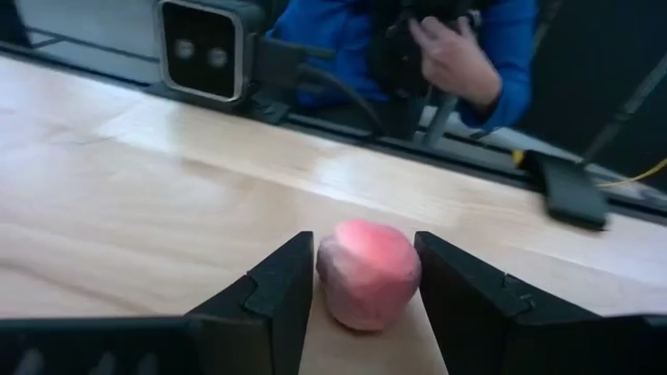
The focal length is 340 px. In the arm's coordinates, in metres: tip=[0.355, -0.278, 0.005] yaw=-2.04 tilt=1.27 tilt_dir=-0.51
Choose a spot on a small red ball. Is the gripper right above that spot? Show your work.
Small red ball: at (367, 273)
Going straight down, the gripper lands at: (367, 249)
Gap right in the picture ≈ -0.003 m
Gap up in the picture ≈ -0.018 m
Picture right, in the arm's axes = (cos(yaw), sin(yaw)) = (cos(-2.04), sin(-2.04)) = (-0.452, -0.892)
Picture up, in the arm's axes = (-sin(yaw), cos(yaw)) = (0.892, -0.452)
Move = gap right × picture right + gap up × picture up = -0.003 × (-0.452, -0.892) + (-0.018) × (0.892, -0.452) = (-0.015, 0.011) m
Target = tip + move = (0.355, -0.278) + (-0.015, 0.011) = (0.340, -0.267) m
Distance to move = √((-0.015)² + 0.011²) = 0.019 m
Lined up (within 0.02 m)? 0.019 < 0.02, so yes
